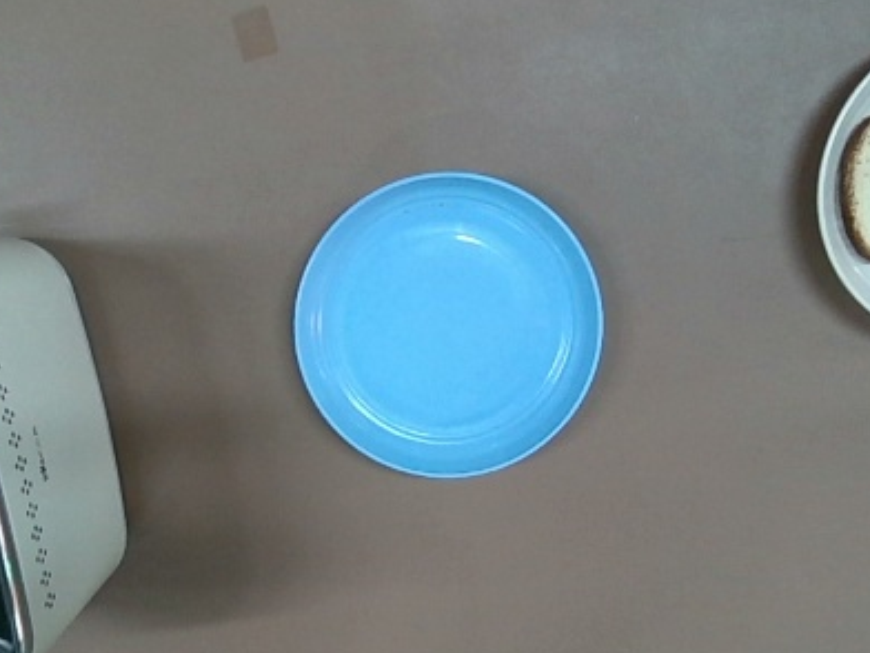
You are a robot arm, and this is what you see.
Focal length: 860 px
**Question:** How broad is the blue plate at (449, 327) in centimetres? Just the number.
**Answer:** 20.2

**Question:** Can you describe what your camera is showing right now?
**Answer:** An empty blue plate sits on a brownish surface, with part of a cream-coloured appliance at the left edge and part of a pale plate holding bread at the right edge.

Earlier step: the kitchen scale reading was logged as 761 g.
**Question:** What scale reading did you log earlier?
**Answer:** The scale reading I logged was 761 g.

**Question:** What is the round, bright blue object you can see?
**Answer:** It is a plate.

